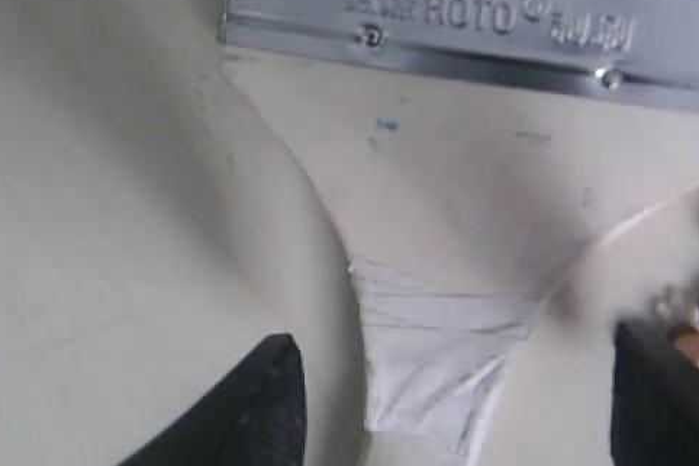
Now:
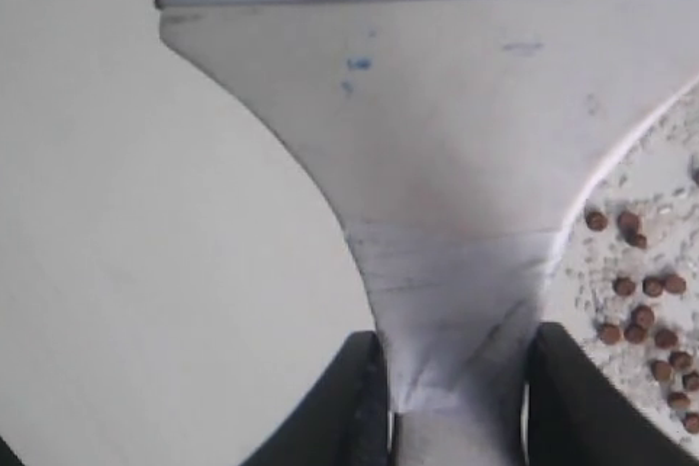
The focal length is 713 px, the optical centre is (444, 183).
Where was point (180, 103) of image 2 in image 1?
out of view
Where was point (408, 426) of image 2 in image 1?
moved
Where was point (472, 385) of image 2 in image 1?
moved
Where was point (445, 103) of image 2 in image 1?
moved
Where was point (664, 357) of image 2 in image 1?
out of view
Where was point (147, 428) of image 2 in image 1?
out of view
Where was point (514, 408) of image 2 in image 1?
moved
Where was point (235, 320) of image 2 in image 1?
out of view
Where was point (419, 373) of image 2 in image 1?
moved
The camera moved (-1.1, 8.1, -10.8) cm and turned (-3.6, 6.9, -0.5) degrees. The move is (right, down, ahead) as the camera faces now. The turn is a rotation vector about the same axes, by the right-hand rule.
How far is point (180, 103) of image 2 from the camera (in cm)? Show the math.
Same point in image 1: out of view, so can't triangulate
Depth by eye ~ 25.4 cm
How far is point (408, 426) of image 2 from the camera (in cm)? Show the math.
Same point in image 1: it moved, so can't triangulate
Depth by eye ~ 11.3 cm
